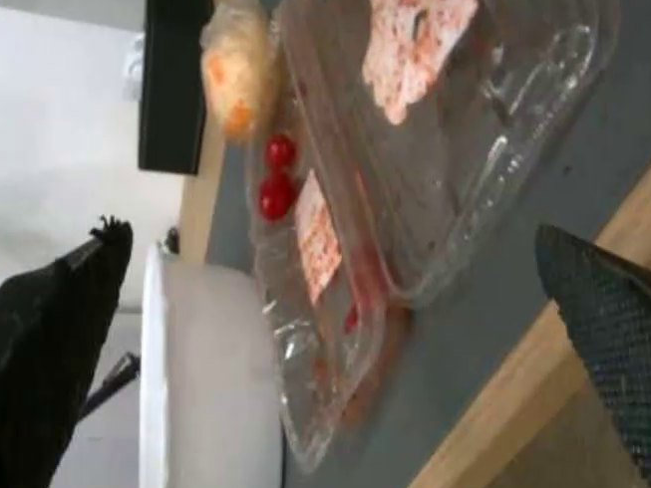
Query: I'd like the distance from the camera to point x=90, y=269. Report lengths in centimetres. No need to be exact.
Result: About 10 cm
Query: Which is farther from the spot the photo was taken from, point x=428, y=429 or point x=517, y=87?
Result: Point x=428, y=429
Query: the tray at pixel x=433, y=127 further than 10 cm from cam
Write 1 for yes and 0 for no.
Result: 1
Query: distance camera point x=476, y=176
Report lengths in centimetres. No need to be exact.
Result: About 19 cm
